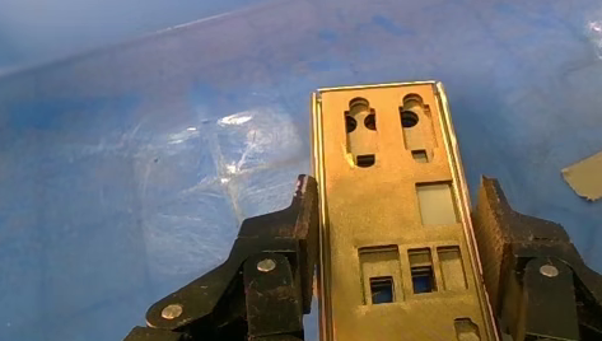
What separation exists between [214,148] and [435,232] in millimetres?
102

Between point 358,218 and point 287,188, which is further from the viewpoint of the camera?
point 287,188

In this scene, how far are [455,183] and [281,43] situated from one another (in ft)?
0.405

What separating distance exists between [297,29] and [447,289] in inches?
6.19

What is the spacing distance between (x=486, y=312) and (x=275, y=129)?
0.117 meters

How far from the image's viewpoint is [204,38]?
10.33 inches

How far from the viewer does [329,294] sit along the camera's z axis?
0.476 feet

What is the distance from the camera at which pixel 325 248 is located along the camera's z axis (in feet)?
0.504

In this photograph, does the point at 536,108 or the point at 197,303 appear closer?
the point at 197,303

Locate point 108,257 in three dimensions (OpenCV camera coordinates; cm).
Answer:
(-6.5, 3.0, 19.7)

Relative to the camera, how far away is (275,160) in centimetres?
21.2

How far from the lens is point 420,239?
0.151 m

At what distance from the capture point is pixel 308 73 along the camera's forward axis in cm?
24.0

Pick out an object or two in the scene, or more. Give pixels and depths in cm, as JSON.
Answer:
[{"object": "tray floor", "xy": [60, 171], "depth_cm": 22.5}]

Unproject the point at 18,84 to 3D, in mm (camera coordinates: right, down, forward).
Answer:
(-122, -37, 259)

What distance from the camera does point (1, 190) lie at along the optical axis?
0.731 feet

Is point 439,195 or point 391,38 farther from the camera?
point 391,38

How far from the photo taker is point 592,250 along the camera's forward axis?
168 mm
